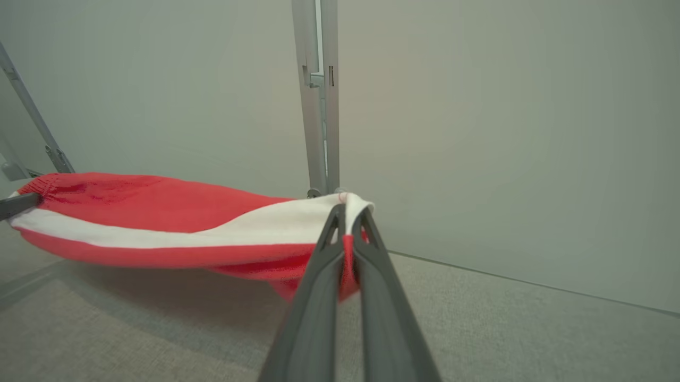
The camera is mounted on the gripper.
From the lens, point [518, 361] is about 210 mm away.
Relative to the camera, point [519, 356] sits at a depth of 214 mm.
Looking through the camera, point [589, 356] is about 215 mm away.
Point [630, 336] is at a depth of 228 mm.
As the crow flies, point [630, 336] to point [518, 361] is 125 mm.
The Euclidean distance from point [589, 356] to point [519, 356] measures 65 mm.
